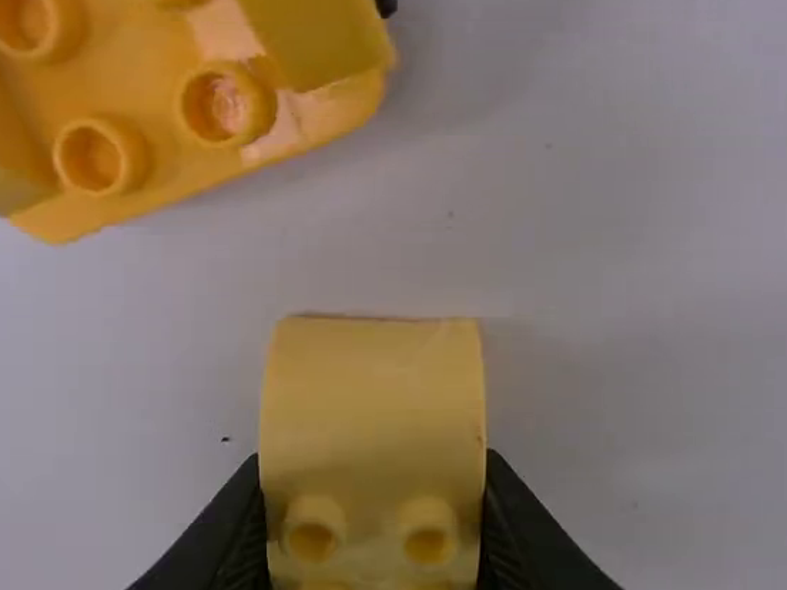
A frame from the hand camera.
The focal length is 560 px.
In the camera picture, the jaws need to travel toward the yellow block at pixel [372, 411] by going up.
